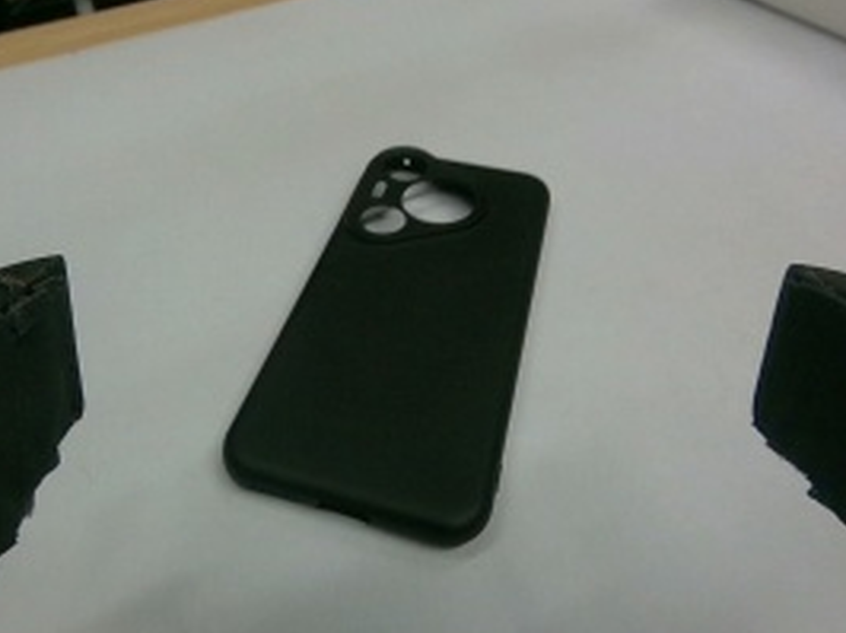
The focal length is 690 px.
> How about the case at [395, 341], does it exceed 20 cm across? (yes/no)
no
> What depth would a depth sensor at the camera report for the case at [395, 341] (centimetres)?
22.3
